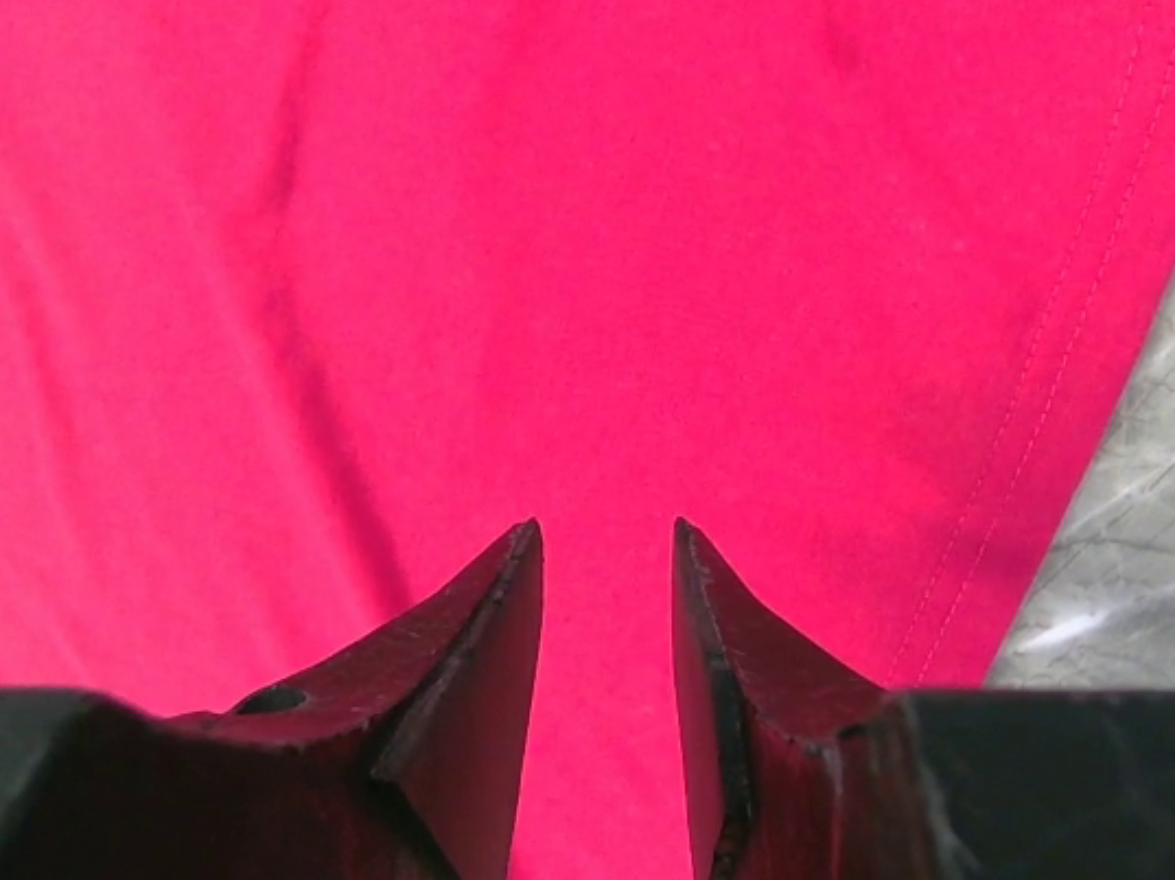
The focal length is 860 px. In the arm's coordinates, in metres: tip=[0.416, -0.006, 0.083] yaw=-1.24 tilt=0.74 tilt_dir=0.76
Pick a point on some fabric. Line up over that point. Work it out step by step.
Fabric: pixel (357, 244)
Where the gripper would land: (715, 457)
Error right in the image ≈ -0.102 m
Error up in the image ≈ 0.051 m
Image right, in the arm's axes = (cos(yaw), sin(yaw)) = (cos(-1.24), sin(-1.24)) = (0.325, -0.946)
Image up, in the arm's axes = (-sin(yaw), cos(yaw)) = (0.946, 0.325)
Move = error right × image right + error up × image up = -0.102 × (0.325, -0.946) + 0.051 × (0.946, 0.325) = (0.015, 0.113) m
Goal = tip + move = (0.416, -0.006) + (0.015, 0.113) = (0.431, 0.107) m
Distance to move = √(0.015² + 0.113²) = 0.114 m
Lined up before moving (within 0.02 m)? 0.114 ≥ 0.02, so no
